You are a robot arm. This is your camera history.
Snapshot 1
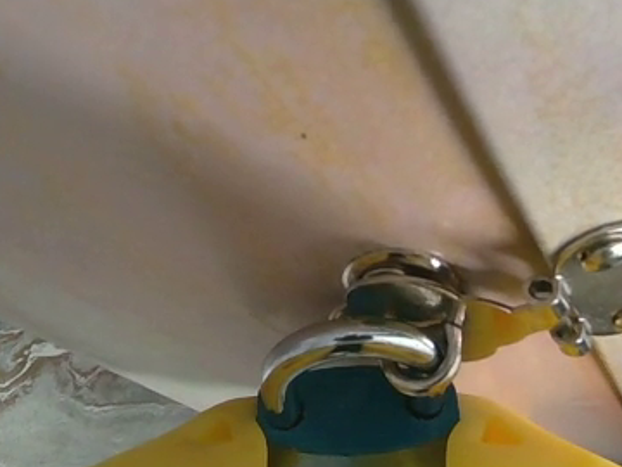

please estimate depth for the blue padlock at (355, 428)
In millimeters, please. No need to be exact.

81

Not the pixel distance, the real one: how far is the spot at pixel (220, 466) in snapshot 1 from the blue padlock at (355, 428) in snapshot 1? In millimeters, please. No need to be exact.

16

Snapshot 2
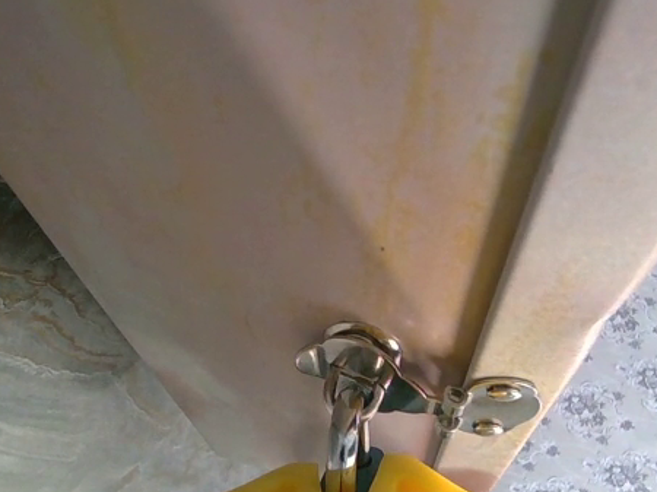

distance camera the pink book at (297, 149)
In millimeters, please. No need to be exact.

63

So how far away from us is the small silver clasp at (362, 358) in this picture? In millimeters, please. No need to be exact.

82

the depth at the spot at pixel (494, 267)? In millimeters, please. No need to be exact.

64

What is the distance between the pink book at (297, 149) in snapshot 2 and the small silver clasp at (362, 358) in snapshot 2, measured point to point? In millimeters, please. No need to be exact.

33

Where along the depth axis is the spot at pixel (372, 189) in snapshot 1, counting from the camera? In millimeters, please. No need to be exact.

60

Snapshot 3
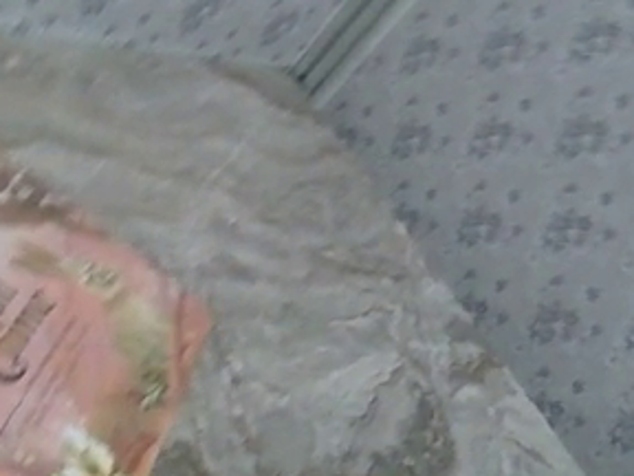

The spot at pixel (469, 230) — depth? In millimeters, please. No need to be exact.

877

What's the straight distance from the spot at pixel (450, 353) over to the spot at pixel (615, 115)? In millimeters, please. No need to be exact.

262

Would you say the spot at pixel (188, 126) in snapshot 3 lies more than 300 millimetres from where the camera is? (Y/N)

Y.

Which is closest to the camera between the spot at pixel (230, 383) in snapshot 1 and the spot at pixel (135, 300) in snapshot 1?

spot at pixel (135, 300) in snapshot 1

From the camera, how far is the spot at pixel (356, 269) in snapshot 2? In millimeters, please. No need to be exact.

74

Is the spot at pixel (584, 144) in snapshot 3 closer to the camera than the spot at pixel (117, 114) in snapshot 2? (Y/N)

N.

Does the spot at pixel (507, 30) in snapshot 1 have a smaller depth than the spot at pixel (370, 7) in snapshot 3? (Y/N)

Y.

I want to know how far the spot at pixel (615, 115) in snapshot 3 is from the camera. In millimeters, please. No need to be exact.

791

